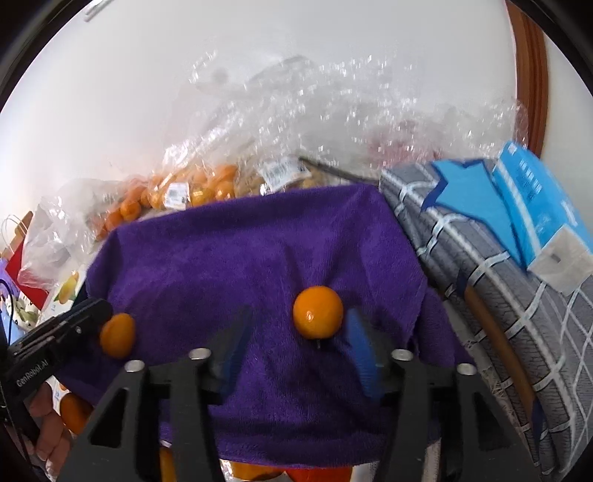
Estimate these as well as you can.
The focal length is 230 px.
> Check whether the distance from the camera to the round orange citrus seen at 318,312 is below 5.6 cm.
No
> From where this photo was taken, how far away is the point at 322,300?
The estimated depth of the point at 322,300 from the camera is 13.2 cm.
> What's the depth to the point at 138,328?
The point at 138,328 appears at a camera distance of 16.2 cm.
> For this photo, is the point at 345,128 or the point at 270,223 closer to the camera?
Of the point at 345,128 and the point at 270,223, the one in front from the camera's view is the point at 270,223.
